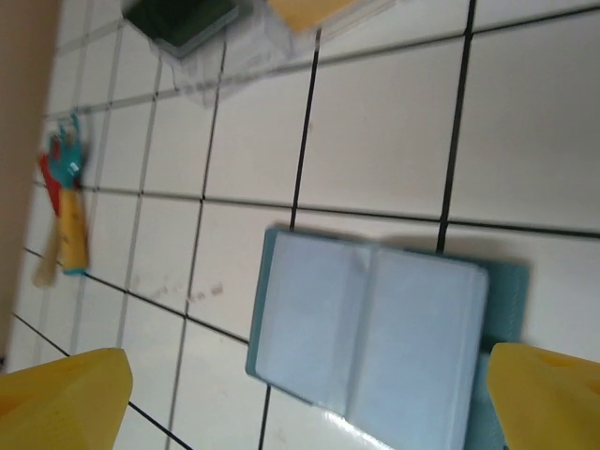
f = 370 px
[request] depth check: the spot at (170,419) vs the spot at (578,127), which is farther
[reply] the spot at (170,419)
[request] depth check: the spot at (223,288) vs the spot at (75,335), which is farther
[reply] the spot at (75,335)
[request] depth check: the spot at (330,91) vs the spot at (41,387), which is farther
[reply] the spot at (330,91)
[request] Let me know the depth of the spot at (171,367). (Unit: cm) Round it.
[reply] 32 centimeters
